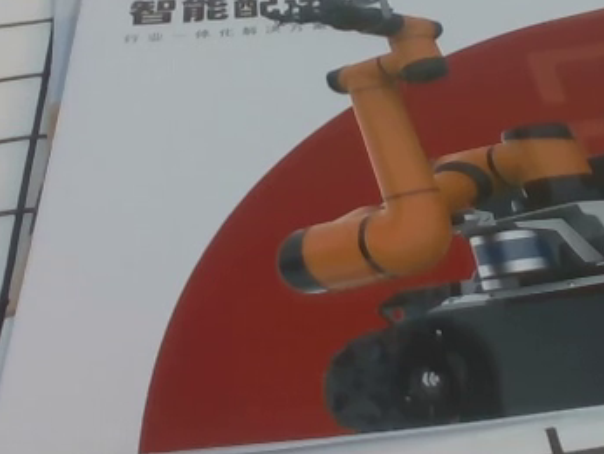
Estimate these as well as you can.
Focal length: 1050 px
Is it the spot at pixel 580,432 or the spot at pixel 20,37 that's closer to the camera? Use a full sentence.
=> When the spot at pixel 580,432 and the spot at pixel 20,37 are compared by distance to the camera, the closer is the spot at pixel 580,432.
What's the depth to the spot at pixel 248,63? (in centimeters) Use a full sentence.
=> The depth at the spot at pixel 248,63 is 38.2 cm.
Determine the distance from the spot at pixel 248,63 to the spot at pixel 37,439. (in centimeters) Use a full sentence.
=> Between the spot at pixel 248,63 and the spot at pixel 37,439, the distance is 16.5 cm.
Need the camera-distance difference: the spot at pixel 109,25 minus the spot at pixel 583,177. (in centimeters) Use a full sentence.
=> In this image, the spot at pixel 109,25 is behind the spot at pixel 583,177 by roughly 9.4 cm.
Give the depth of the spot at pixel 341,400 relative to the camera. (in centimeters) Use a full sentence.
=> In this image, the depth of the spot at pixel 341,400 is roughly 26.7 cm.
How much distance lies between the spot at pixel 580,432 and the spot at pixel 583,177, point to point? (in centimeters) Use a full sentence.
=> The direct distance between the spot at pixel 580,432 and the spot at pixel 583,177 works out to 9.1 cm.
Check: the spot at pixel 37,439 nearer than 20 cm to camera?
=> no
